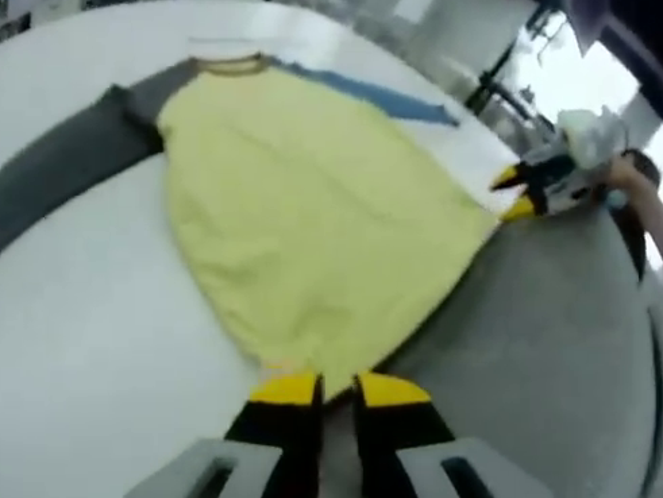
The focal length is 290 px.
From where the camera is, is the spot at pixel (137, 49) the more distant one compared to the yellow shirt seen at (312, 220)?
Yes
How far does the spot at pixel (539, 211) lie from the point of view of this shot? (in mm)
298 mm
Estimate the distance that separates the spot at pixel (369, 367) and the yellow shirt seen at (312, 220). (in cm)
12.1 cm
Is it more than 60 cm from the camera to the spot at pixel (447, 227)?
No
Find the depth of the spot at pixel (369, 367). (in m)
0.176 m
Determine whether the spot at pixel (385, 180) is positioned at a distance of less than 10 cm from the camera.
No
